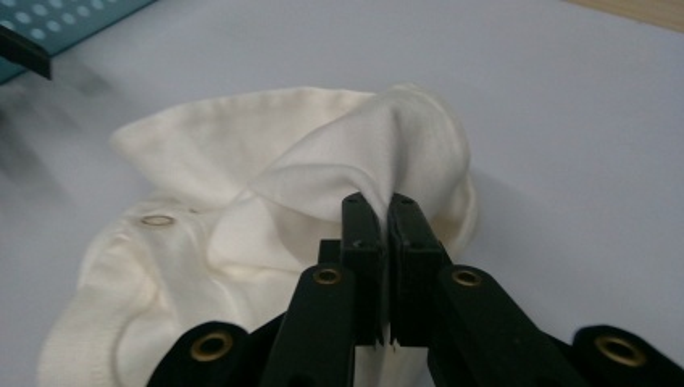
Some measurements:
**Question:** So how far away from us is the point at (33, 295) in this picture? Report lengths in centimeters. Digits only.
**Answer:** 20.8

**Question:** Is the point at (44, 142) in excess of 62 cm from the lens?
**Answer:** No

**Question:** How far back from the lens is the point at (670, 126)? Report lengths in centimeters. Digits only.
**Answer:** 22.3

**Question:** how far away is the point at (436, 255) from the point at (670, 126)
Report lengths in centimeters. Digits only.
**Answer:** 24.8

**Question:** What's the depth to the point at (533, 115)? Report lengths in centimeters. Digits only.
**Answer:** 24.1

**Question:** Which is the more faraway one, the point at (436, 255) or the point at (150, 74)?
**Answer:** point at (150, 74)

